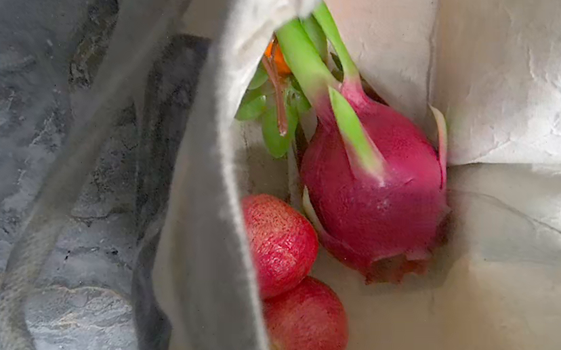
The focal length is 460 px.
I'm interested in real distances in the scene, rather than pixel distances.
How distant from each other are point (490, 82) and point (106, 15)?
22.6 centimetres

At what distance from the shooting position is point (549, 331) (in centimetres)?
24.7

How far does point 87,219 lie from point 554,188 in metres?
0.276

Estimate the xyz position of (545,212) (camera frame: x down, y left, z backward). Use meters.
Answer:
(0.023, -0.153, -0.285)

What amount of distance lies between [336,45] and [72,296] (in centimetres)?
20.8

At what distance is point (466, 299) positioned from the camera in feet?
0.896

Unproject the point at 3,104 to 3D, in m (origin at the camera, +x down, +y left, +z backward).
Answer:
(-0.037, 0.157, -0.246)

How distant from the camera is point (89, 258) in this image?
266mm

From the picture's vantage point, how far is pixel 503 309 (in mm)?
259

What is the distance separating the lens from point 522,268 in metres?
0.270

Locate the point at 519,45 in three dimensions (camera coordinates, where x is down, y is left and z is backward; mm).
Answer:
(-60, -121, -260)

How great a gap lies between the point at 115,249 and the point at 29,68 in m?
0.110

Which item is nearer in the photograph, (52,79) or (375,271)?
(52,79)

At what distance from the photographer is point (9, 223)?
0.804 ft

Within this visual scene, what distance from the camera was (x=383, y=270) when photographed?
29.1 centimetres

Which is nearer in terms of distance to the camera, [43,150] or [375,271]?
[43,150]

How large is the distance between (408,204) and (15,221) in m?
0.227

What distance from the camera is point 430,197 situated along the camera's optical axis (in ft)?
0.922

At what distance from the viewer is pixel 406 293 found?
0.984ft

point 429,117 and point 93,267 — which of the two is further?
point 429,117

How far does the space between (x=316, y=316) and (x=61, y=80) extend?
197mm
